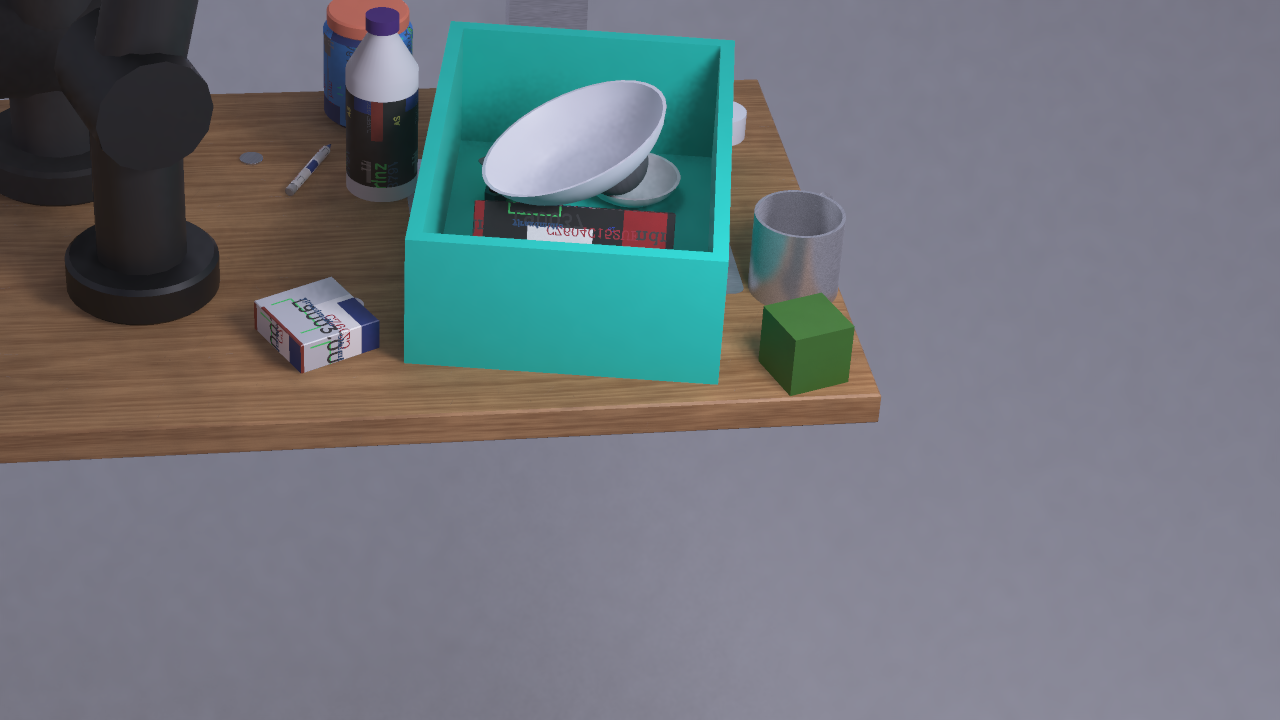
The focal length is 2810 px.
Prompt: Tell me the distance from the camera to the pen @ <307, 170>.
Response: 2.55 m

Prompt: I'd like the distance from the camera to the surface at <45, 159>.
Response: 2.49 m

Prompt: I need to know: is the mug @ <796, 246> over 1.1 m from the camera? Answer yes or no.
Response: Yes

